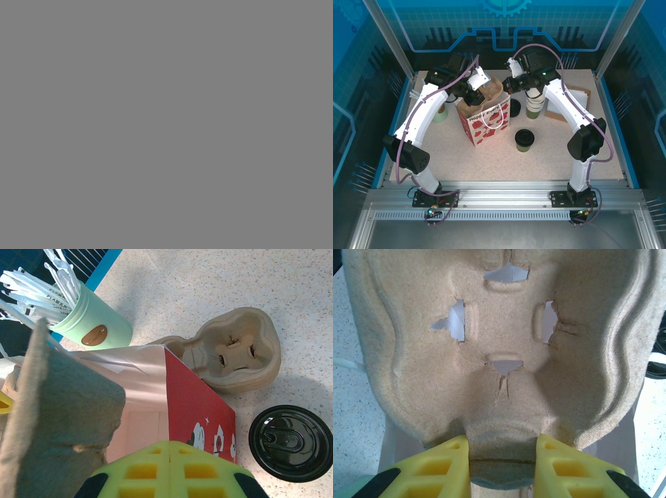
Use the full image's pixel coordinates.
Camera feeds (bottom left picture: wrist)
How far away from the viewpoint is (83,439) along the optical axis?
82 mm

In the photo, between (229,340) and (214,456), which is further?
(229,340)

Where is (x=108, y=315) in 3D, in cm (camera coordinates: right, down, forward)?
(-11.7, -12.0, 40.5)

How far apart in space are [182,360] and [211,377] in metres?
0.047

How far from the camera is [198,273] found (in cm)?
44.8

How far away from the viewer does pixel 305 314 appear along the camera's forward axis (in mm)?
331

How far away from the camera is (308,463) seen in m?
0.238

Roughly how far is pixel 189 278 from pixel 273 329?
27.1 centimetres

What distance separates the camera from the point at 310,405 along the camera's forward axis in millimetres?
293

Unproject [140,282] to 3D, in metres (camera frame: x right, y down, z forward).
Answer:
(-0.069, -0.240, 0.519)

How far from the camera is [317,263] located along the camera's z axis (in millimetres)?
346

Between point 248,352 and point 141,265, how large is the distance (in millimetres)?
398

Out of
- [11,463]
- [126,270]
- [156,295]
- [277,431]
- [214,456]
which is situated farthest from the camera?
[126,270]

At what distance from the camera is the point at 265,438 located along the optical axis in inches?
10.44

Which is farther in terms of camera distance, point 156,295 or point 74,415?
point 156,295

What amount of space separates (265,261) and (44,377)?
454 millimetres

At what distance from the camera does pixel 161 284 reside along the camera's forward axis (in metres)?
0.485
